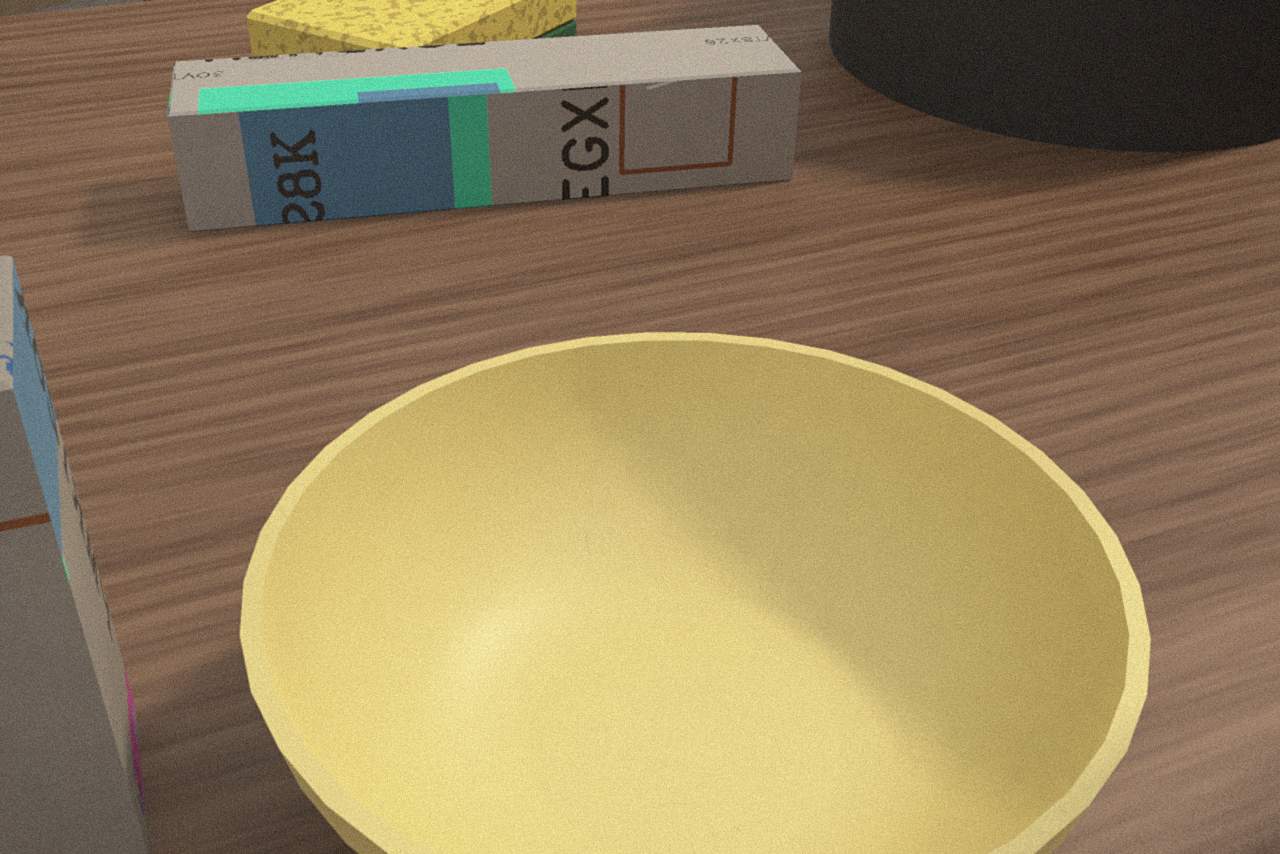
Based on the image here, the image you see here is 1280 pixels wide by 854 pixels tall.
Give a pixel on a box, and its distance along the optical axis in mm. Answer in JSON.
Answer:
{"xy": [479, 124], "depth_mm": 403}

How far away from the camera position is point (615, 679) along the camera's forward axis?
0.822 ft

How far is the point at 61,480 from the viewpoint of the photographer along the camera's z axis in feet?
0.661

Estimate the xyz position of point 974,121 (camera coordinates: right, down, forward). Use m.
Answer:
(0.115, -0.105, 0.474)

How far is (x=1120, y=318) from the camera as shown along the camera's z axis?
1.213 ft

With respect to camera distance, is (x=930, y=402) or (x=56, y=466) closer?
(x=56, y=466)

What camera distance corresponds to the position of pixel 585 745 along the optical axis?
237 millimetres

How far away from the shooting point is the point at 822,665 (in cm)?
25.4

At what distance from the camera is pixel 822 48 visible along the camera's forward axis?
1.772ft

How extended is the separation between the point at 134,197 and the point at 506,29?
15.4 centimetres

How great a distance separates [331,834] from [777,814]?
0.240 feet

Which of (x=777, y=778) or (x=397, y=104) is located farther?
(x=397, y=104)

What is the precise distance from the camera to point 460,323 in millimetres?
362

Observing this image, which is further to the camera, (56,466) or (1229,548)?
(1229,548)

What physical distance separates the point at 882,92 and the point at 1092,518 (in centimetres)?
30.6

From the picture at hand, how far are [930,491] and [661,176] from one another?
196 millimetres

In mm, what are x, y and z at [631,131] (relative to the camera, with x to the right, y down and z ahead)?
(-3, -89, 416)

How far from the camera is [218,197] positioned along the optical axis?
39.7 cm
